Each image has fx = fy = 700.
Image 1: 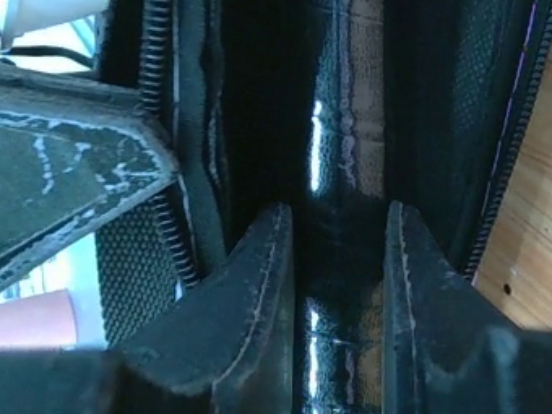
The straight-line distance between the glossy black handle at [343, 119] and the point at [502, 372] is 0.097 metres.
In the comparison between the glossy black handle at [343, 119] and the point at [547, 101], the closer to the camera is the glossy black handle at [343, 119].
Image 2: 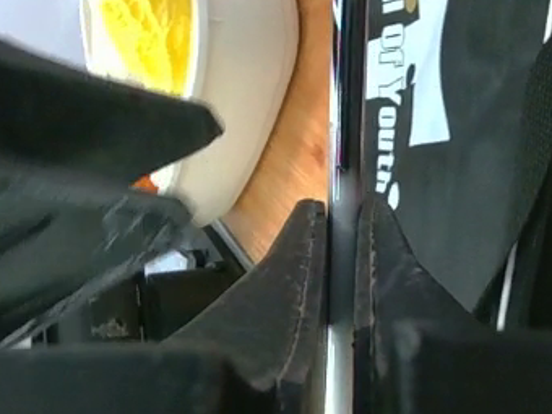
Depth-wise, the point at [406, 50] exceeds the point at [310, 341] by 0.221 metres.
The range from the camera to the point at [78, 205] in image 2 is 0.176 metres.
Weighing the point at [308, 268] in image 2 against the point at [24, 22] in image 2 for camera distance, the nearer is the point at [308, 268] in image 2.
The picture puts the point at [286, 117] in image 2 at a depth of 0.469 metres.
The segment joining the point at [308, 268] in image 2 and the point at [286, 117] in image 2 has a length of 0.373 metres.
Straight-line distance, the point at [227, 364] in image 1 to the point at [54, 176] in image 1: 0.066 metres.
